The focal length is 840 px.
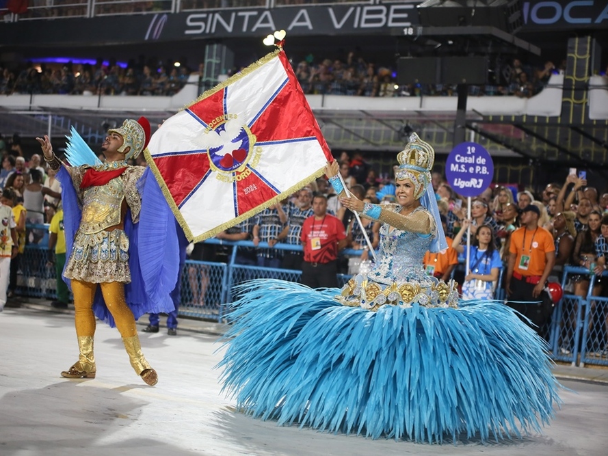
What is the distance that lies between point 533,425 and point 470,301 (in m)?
0.95

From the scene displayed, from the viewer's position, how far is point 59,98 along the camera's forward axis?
82.9 ft

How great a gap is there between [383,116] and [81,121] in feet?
22.9

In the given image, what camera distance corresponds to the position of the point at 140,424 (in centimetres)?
498

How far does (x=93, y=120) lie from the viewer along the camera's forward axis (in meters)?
19.2

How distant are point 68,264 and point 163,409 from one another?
1505 millimetres

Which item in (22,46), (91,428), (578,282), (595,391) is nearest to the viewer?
(91,428)

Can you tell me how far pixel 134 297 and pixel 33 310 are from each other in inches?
223

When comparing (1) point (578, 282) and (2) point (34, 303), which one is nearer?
(1) point (578, 282)

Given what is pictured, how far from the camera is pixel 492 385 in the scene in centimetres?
519

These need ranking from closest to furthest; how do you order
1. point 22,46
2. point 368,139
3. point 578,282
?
point 578,282 → point 368,139 → point 22,46

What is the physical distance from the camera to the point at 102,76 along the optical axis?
25.4 meters

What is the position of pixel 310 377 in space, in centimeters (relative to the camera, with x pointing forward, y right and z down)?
(524, 4, 93)

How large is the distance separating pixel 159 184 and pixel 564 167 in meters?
14.6

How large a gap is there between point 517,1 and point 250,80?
5836 mm

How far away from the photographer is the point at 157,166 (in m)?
6.53

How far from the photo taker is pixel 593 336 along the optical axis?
9.92 m

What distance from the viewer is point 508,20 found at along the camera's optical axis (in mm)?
11056

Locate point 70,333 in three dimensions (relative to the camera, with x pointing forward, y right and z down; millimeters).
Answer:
(9314, -2598, 1170)

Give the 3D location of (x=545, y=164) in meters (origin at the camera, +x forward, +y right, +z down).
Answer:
(19.10, 5.46, -1.44)

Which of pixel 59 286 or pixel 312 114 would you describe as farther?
pixel 59 286

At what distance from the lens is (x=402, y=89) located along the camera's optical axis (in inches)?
821

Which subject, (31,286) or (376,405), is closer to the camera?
(376,405)
